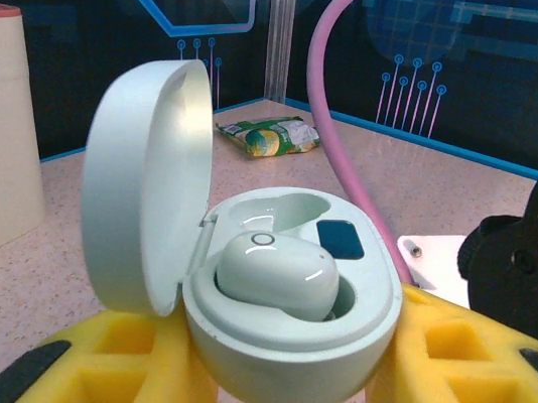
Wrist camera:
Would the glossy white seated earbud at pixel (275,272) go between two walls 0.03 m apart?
Yes

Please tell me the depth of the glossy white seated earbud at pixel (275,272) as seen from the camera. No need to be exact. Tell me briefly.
Its depth is about 0.06 m.

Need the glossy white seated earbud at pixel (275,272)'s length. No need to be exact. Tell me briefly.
around 0.02 m

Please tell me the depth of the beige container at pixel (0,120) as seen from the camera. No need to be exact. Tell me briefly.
The beige container at pixel (0,120) sits about 0.32 m away.

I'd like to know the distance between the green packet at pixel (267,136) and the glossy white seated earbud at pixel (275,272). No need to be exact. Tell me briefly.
My estimate is 0.53 m.

